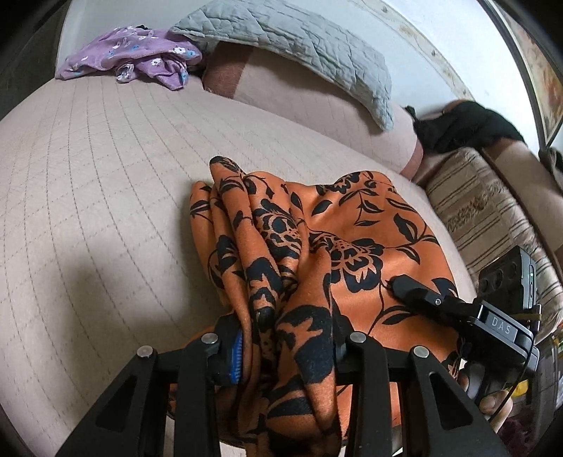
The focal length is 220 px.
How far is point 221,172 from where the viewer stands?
0.561ft

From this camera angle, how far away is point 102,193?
0.164 metres

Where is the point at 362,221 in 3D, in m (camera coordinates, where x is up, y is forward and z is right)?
(0.019, 0.205, 0.082)

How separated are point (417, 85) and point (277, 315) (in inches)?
44.17

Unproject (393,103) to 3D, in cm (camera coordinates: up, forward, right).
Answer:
(51.7, 60.8, 42.7)

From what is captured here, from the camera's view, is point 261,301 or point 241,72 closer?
point 261,301

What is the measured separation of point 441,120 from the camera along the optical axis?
604 mm

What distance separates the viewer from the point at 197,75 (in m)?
0.446

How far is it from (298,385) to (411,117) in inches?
38.23

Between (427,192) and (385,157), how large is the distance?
0.272m

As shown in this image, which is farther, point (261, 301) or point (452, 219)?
point (452, 219)

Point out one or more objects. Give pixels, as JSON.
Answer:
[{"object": "crumpled purple flowered garment", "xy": [133, 56]}, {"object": "grey quilted pillow", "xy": [291, 45]}, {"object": "black garment", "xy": [468, 128]}, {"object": "quilted beige bed cover", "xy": [88, 197]}]

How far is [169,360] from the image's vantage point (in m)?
0.066

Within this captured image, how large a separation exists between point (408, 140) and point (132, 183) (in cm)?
80.5

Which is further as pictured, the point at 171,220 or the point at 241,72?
the point at 241,72

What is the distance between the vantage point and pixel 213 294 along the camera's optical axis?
17.0 cm

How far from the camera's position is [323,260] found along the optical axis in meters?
0.117

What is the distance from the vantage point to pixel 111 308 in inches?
4.70
